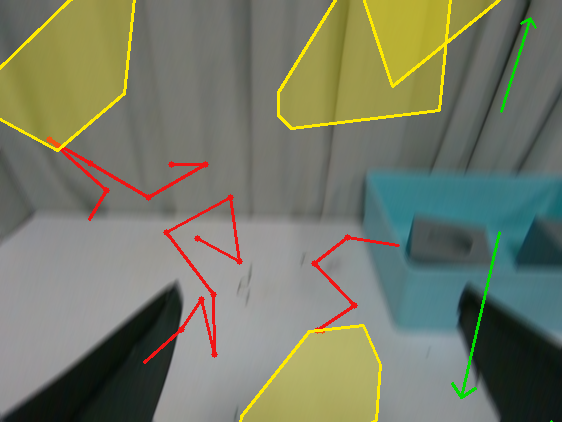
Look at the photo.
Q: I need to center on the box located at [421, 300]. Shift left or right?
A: right
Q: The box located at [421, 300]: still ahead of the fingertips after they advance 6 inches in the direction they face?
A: Yep
